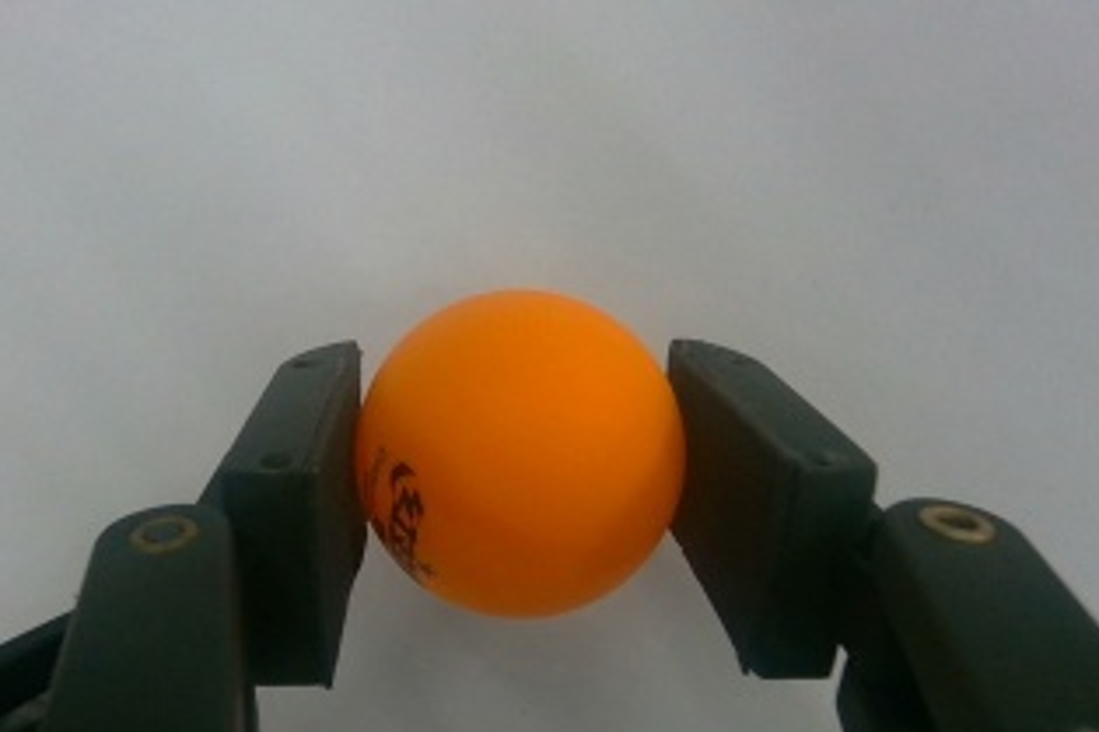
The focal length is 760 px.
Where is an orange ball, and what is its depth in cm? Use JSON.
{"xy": [519, 429], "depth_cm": 7.9}
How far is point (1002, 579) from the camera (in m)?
0.063
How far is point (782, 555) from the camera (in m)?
0.075
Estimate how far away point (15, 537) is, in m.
0.140
